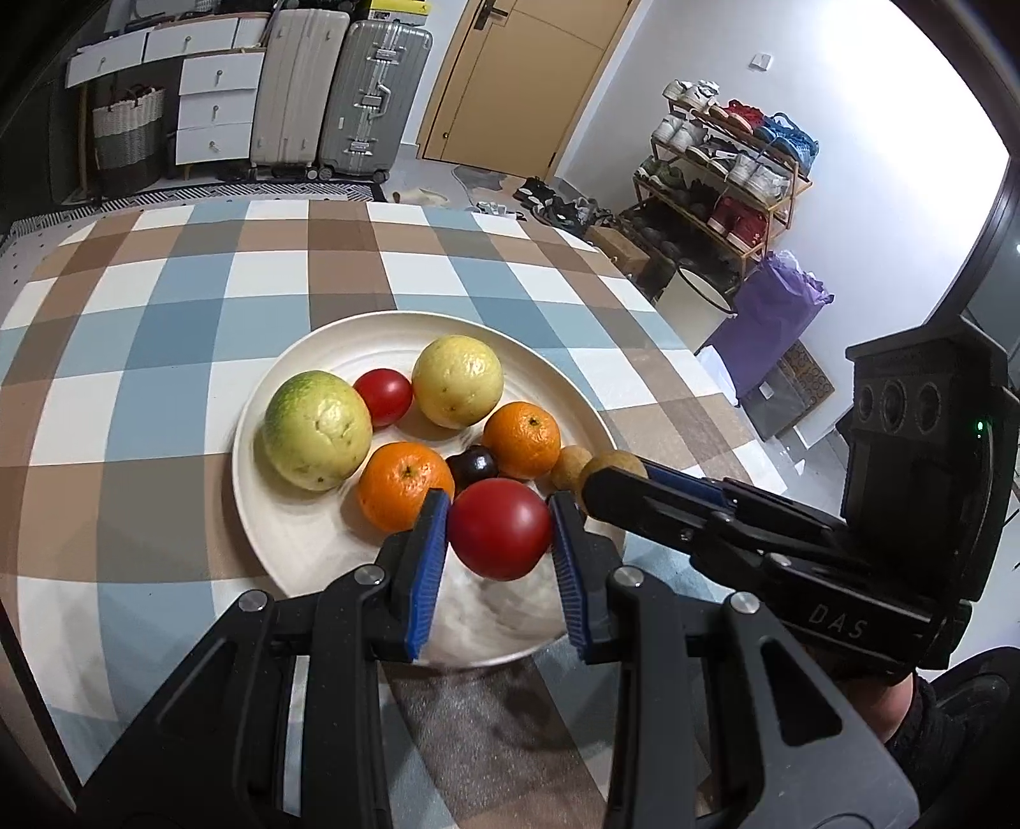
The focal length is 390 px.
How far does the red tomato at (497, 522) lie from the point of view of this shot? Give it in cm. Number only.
10.6

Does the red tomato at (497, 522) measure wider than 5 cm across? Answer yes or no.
no

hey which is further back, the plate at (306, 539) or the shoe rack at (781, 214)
shoe rack

